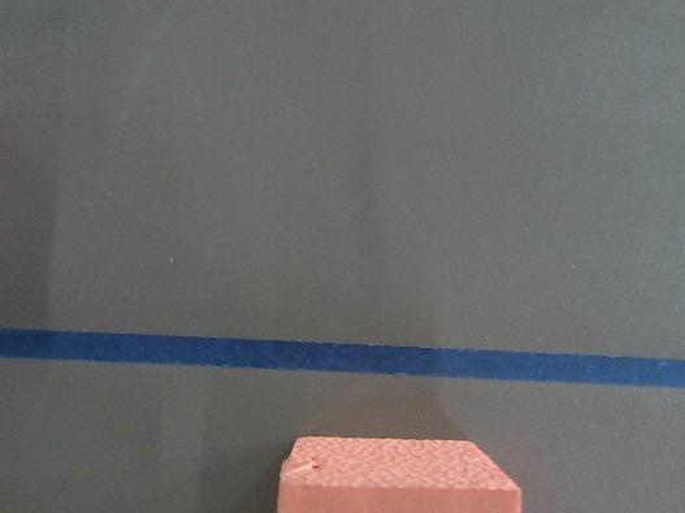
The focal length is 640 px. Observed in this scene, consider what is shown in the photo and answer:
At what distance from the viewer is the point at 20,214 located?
223 mm

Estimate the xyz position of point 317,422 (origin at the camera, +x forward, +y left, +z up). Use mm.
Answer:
(208, 8, -54)

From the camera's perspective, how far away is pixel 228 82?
0.22 m

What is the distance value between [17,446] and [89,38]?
0.450ft

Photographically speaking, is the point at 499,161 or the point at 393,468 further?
the point at 499,161

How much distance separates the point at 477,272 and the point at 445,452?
60 millimetres

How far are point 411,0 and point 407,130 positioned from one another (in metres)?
0.05

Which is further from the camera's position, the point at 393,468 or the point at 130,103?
the point at 130,103

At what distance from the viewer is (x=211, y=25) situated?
0.23m

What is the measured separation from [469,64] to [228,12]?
0.09 m

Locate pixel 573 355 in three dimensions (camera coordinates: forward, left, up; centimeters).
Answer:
(20.5, -7.7, -3.3)

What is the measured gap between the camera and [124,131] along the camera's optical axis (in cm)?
22.4

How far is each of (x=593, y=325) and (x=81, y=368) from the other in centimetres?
16.9

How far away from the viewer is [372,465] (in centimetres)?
17.3

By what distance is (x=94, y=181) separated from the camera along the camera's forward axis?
0.22 metres

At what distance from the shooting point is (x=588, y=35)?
0.22 meters

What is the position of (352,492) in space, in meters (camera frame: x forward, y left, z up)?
(0.153, -0.002, -0.057)

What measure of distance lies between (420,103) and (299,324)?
85mm

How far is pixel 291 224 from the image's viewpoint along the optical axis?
216 mm

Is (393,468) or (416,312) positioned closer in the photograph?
(393,468)

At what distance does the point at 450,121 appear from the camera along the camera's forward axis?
8.51 inches
